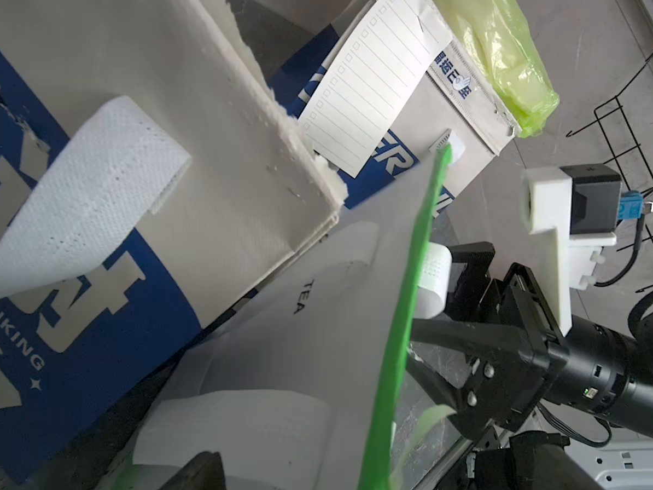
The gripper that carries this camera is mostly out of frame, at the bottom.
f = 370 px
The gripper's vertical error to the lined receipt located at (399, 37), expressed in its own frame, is 4.2 inches up.
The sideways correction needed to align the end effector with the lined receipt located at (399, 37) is 0.7 inches right.
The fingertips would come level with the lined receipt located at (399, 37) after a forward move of 10.6 inches.
